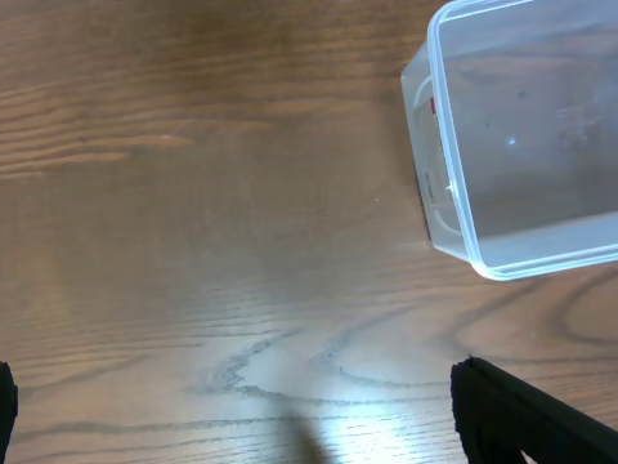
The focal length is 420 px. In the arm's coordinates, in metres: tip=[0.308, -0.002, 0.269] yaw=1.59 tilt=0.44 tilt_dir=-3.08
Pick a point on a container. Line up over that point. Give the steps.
Container: pixel (532, 75)
Where the gripper would land: (255, 266)
Gap right in the picture ≈ 0.239 m
Gap up in the picture ≈ 0.169 m
Picture right, in the arm's axes = (cos(yaw), sin(yaw)) = (cos(1.59), sin(1.59)) = (-0.019, 1.000)
Picture up, in the arm's axes = (-sin(yaw), cos(yaw)) = (-1.000, -0.019)
Move = gap right × picture right + gap up × picture up = 0.239 × (-0.019, 1.000) + 0.169 × (-1.000, -0.019) = (-0.174, 0.236) m
Target = tip + move = (0.308, -0.002) + (-0.174, 0.236) = (0.134, 0.234) m
Length of the move = √((-0.174)² + 0.236²) = 0.293 m
Lined up before the move (within 0.02 m)? 0.293 ≥ 0.02, so no
